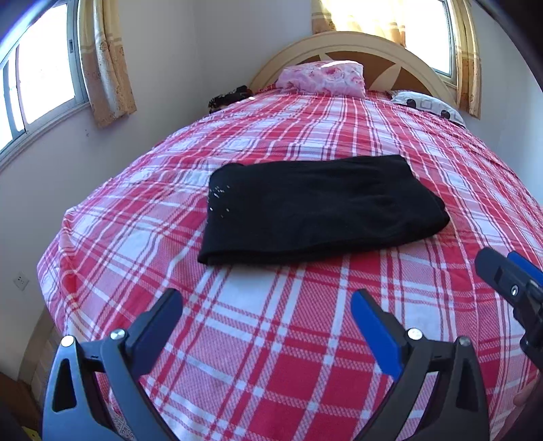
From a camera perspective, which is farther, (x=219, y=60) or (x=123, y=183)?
(x=219, y=60)

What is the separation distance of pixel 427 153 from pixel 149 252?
62.8 centimetres

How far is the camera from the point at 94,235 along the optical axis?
0.840ft

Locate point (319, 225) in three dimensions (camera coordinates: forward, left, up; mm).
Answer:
(202, -54, 6)

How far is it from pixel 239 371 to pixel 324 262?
127 millimetres

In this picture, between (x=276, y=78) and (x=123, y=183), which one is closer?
(x=123, y=183)

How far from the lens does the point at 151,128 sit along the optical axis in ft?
4.07

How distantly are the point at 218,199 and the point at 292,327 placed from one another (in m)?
0.15

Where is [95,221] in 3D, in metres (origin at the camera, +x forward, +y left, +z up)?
(0.281, 0.306, 0.017)

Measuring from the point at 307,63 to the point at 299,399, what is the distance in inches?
62.36

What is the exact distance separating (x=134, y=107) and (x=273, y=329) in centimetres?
149.4

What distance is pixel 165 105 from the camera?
4.223ft

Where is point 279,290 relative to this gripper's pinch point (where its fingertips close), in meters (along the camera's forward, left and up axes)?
(0.049, -0.012, -0.018)

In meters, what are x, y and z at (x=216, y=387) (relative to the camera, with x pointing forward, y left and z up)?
(0.122, 0.037, -0.119)

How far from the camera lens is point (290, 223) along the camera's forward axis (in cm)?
20.7

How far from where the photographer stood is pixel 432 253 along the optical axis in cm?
18.7

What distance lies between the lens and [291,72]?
1.04m

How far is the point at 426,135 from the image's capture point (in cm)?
50.7

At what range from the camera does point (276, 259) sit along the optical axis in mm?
192

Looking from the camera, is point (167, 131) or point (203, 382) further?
point (167, 131)

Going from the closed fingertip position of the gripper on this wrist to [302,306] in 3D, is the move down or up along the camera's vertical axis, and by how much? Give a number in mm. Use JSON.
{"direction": "down", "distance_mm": 29}

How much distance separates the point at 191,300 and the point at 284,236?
0.11 metres

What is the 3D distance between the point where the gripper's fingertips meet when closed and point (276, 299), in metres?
0.05

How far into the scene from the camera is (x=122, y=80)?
2.510 feet

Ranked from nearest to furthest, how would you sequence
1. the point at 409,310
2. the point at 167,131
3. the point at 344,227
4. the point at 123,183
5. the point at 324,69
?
the point at 409,310
the point at 344,227
the point at 123,183
the point at 324,69
the point at 167,131

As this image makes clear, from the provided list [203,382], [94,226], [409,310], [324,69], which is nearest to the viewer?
[203,382]

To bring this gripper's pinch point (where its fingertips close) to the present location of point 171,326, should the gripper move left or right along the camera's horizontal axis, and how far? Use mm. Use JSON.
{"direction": "left", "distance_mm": 48}
